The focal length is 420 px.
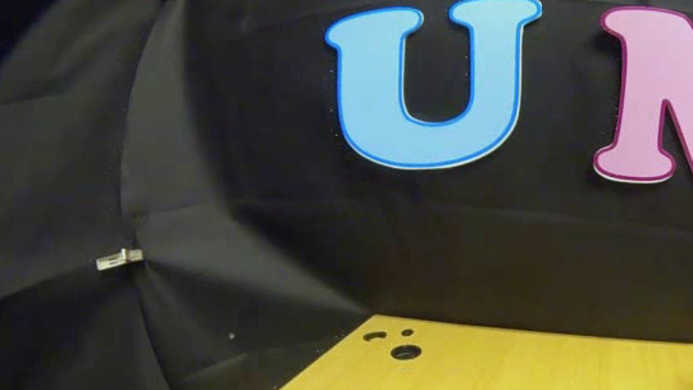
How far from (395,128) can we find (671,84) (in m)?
0.406

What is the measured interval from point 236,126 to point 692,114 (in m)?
0.767

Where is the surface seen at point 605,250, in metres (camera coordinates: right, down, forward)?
(0.380, 0.082, 0.514)

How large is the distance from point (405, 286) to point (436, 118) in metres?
0.343

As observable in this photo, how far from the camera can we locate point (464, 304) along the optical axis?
0.671m

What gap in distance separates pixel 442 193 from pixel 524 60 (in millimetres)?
260

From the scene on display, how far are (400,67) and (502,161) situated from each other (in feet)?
0.758

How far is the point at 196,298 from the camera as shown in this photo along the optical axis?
786 millimetres

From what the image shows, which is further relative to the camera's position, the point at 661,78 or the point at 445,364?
the point at 445,364

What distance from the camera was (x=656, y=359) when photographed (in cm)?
45.3

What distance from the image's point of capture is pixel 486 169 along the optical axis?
0.586 meters

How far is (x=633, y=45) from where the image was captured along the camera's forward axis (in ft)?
1.434

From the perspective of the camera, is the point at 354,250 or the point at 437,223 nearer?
the point at 437,223

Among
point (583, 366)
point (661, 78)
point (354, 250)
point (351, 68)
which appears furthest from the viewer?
point (354, 250)

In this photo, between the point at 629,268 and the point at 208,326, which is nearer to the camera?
the point at 629,268

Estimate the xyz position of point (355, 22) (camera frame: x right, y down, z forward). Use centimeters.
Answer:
(-1.9, -32.5, 63.8)

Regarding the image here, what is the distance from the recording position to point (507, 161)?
0.566 meters

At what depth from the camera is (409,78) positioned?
61.1 centimetres

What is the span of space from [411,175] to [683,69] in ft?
1.444

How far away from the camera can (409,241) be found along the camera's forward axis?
2.255 ft

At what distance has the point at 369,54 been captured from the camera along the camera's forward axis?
63.4 centimetres

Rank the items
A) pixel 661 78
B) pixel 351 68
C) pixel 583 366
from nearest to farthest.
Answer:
pixel 661 78
pixel 583 366
pixel 351 68

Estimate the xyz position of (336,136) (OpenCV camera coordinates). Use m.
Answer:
(-0.023, -0.111, 0.696)
